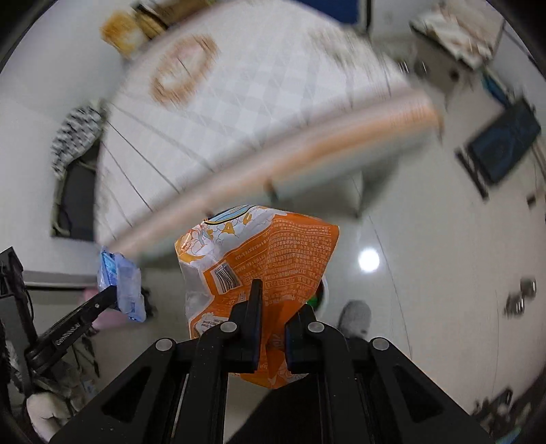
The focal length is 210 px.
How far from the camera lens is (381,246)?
0.83m

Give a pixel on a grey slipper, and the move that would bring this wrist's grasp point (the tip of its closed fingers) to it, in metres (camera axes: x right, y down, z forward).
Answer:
(355, 317), offset (0.351, 0.322, 0.655)

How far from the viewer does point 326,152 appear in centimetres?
23.0

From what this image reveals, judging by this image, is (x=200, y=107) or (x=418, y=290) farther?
(x=418, y=290)

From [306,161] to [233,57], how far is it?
31.8 cm

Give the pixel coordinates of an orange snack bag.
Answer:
(269, 252)

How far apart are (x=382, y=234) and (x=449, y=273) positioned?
0.41 meters

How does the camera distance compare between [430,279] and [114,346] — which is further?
[114,346]

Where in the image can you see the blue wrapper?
[121, 283]

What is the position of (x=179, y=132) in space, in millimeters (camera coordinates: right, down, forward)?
(-166, -181, 323)

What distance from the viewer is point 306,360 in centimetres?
6.4

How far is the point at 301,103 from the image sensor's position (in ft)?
0.83

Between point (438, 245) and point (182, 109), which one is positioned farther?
point (438, 245)

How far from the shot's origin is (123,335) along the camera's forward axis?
1.29 metres

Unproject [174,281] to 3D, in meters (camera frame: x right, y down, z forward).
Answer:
(-0.588, 0.298, 1.170)

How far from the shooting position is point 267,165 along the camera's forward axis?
0.829 feet

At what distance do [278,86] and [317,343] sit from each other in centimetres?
33.2

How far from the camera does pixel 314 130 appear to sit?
23.9 centimetres

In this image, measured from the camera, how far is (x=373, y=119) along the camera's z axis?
0.21m

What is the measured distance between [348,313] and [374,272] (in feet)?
0.68
